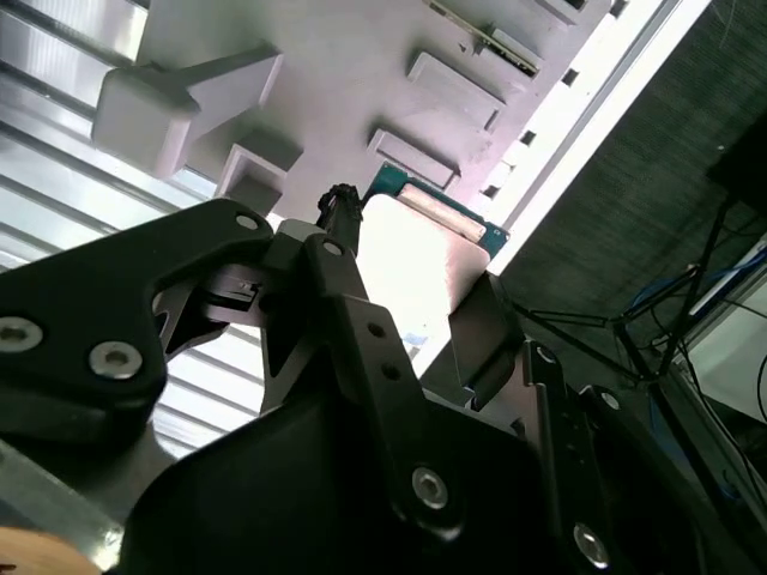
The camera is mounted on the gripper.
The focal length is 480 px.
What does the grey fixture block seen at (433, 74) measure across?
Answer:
1.7cm
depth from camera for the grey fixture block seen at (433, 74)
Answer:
25.9cm
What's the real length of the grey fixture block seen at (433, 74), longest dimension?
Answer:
5.5cm
